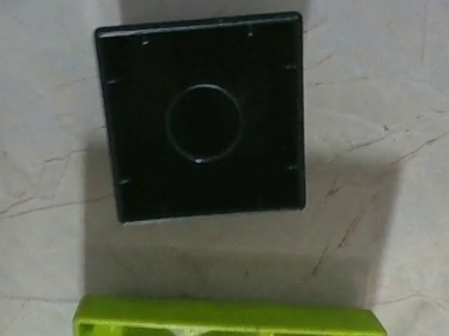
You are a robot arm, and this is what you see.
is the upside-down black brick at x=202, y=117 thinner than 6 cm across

Yes

